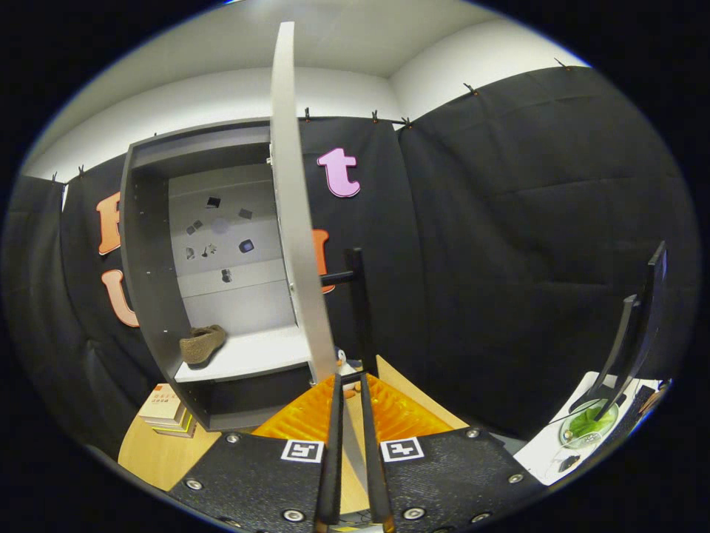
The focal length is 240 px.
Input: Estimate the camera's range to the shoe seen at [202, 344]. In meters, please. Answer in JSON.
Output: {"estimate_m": 0.451}
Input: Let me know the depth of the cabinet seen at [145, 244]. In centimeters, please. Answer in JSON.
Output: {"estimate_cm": 40.6}
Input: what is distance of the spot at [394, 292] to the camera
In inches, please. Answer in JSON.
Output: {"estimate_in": 44.0}
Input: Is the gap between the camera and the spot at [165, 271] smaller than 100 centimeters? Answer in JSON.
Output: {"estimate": true}
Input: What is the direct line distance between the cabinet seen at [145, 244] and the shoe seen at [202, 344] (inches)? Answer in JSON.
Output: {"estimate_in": 12.0}
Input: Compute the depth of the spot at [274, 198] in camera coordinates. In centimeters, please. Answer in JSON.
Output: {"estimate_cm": 74.3}
